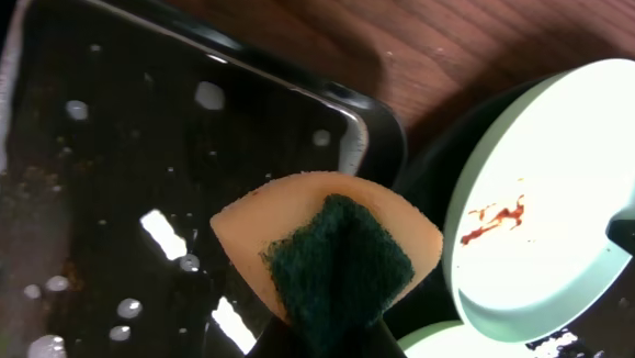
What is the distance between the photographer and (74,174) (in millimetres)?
177

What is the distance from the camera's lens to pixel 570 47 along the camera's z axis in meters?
0.224

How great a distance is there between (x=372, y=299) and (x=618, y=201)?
28.2cm

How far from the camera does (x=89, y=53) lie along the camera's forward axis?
0.164 metres

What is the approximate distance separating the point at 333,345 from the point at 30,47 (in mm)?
183

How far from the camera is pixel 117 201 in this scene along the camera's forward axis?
185 millimetres

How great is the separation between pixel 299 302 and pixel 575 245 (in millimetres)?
277

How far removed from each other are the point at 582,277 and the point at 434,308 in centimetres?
12.6

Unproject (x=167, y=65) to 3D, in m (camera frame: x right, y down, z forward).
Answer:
(-0.073, -0.055, 0.173)

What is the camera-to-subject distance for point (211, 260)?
0.204m

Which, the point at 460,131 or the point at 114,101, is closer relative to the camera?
the point at 114,101

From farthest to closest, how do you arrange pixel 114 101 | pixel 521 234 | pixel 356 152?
1. pixel 521 234
2. pixel 356 152
3. pixel 114 101

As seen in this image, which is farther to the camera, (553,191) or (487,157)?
(553,191)

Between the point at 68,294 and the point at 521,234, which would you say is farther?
the point at 521,234

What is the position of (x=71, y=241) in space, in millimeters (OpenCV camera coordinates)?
(-127, 32, 185)

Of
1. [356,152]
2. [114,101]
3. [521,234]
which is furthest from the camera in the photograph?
[521,234]

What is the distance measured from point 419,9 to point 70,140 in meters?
0.193

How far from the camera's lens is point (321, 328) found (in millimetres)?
67

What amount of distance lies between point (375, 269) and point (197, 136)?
14.0 cm

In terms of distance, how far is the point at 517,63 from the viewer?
0.218 meters

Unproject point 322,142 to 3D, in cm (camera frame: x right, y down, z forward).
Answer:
(0.3, -2.0, 19.9)

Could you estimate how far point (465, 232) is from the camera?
229 millimetres

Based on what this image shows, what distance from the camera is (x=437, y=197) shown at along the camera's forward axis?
8.95 inches
